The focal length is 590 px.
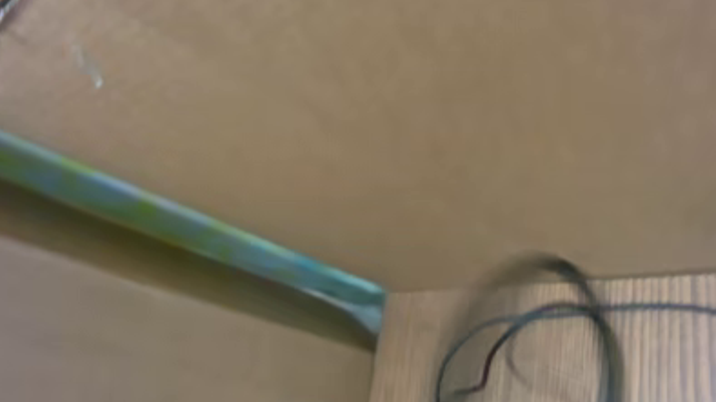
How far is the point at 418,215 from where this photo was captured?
0.423 metres

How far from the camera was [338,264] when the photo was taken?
58.7 cm

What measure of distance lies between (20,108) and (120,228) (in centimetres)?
14.1

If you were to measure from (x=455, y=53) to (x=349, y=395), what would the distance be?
458 mm

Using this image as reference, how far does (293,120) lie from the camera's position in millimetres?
321

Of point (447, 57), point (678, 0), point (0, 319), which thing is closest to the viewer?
point (678, 0)

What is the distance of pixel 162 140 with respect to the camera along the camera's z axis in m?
0.375

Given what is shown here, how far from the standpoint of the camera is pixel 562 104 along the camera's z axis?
26.6 cm

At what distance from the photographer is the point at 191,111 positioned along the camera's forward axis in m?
0.332

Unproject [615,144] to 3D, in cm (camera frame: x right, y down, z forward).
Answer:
(12.9, -2.8, 28.7)

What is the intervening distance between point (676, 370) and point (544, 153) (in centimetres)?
23.3

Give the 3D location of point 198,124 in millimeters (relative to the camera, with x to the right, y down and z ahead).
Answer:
(-89, -43, 345)

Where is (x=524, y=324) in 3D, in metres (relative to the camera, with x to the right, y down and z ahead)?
(0.153, 0.113, 0.525)

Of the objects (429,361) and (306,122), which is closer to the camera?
(306,122)

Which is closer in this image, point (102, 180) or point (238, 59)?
point (238, 59)

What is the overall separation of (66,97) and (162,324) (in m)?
0.215

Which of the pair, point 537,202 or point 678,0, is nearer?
point 678,0

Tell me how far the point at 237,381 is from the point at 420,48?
1.252ft

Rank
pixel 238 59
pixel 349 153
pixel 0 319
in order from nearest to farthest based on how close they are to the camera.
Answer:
pixel 238 59 → pixel 349 153 → pixel 0 319

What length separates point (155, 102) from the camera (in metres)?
0.327

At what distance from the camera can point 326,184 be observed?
0.396 metres

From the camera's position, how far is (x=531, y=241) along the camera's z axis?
433 mm

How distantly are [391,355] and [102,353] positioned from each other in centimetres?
29.1
